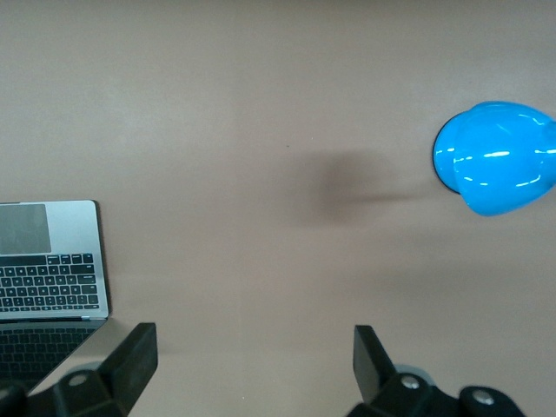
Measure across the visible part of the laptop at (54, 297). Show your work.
Physical size ~ 26.3 cm
Edges: (54, 201), (54, 368)
Size in pixels = 368 - 201 = 167 px
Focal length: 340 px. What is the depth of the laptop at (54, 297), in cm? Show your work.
Distance = focal length * physical size / size in pixels = 340 * 26.3 / 167 = 53.5 cm
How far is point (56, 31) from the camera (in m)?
0.533
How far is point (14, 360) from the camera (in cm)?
48.6
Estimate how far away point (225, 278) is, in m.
0.589
